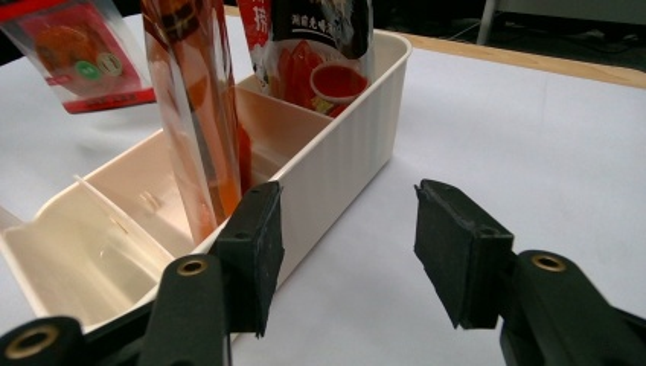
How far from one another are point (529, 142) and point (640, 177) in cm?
7.5

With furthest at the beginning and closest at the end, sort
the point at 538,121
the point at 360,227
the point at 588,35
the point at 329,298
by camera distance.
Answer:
the point at 588,35
the point at 538,121
the point at 360,227
the point at 329,298

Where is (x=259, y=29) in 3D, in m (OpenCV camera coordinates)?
(-0.047, -0.118, 0.252)

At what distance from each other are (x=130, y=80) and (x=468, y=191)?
0.299 meters

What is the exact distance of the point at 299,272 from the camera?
211mm

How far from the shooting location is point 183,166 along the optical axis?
12.4 cm

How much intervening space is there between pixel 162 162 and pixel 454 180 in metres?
0.222

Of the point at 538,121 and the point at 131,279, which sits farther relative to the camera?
the point at 538,121

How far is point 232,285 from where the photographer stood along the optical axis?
0.070m

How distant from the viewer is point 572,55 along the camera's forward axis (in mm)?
1595

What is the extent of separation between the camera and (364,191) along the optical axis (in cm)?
25.2

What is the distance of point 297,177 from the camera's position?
0.155 m

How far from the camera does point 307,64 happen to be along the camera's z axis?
0.710ft

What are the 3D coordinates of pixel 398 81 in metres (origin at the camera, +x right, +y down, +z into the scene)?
(0.049, -0.065, 0.209)

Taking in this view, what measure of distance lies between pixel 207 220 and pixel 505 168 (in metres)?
0.227

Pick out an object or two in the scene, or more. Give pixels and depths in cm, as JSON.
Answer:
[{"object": "bin wall", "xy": [343, 153], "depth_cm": 18.6}]

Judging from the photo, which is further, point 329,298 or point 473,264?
point 329,298

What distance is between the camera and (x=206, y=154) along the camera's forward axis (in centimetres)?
11.6
